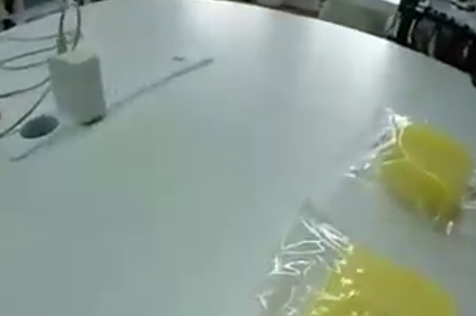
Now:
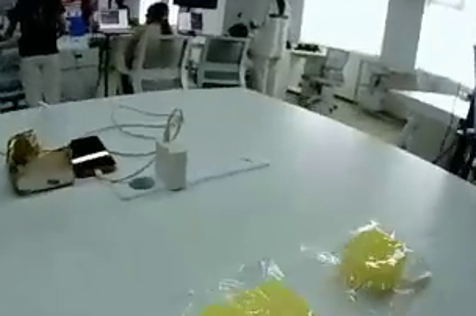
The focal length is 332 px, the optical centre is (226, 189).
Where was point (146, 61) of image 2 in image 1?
[27, 0]
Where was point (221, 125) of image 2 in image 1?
[129, 30]
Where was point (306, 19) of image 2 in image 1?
out of view
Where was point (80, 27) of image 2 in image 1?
out of view
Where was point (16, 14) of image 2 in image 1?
out of view
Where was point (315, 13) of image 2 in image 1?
out of view
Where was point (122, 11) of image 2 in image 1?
out of view
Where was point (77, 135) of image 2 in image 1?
out of view
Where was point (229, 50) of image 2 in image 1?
out of view
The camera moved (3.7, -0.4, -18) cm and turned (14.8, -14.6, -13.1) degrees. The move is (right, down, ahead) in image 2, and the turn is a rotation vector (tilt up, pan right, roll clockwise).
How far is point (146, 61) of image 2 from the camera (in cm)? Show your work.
In image 1: (27, 0)
Lens distortion: too large to triangulate
Estimated depth ≈ 248.4 cm
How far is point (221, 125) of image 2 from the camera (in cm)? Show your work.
In image 1: (129, 30)
Lens distortion: too large to triangulate
Estimated depth ≈ 81.6 cm
